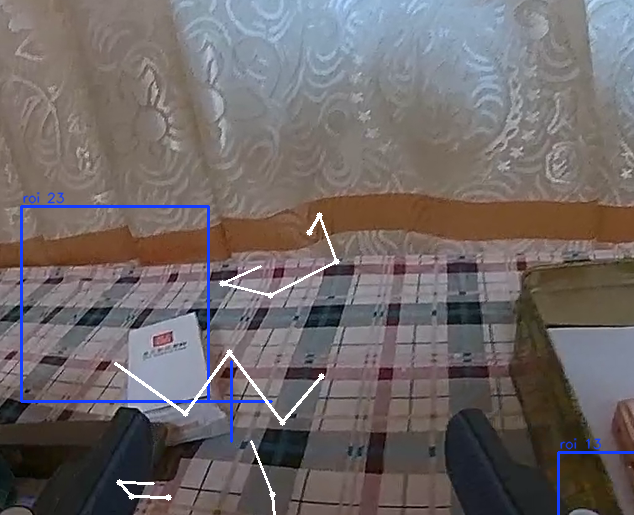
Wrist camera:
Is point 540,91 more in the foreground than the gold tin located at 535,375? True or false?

false

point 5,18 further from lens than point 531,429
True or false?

true

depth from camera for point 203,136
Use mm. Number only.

356

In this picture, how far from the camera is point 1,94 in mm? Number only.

364

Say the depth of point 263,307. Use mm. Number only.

335

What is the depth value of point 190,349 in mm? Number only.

255

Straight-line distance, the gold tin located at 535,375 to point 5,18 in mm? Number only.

443

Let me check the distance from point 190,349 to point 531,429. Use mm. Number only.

170

